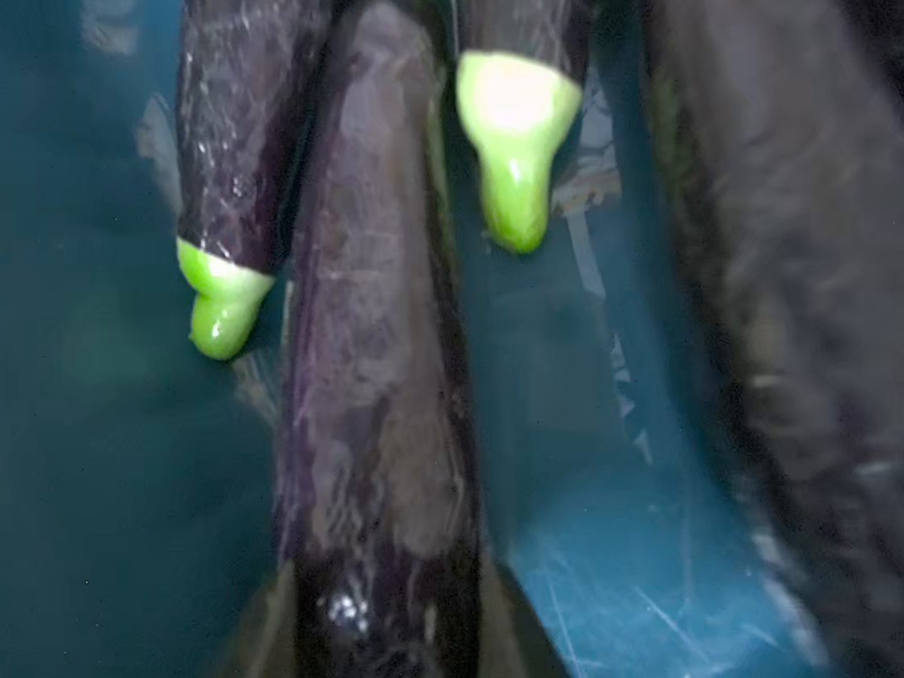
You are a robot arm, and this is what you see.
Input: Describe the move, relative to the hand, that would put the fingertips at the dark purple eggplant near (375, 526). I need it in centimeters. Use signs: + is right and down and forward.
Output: (-0.1, -2.4, -0.6)
